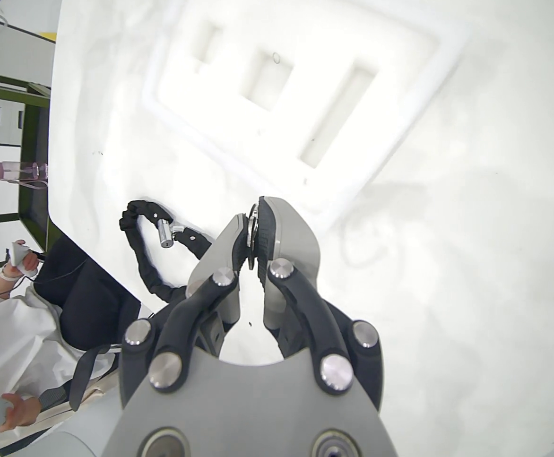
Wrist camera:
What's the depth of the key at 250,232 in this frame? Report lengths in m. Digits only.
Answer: 0.119
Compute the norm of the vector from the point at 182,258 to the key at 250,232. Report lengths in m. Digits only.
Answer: 0.296
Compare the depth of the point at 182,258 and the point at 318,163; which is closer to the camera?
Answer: point at 318,163
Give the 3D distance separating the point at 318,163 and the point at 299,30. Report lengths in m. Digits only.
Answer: 0.127
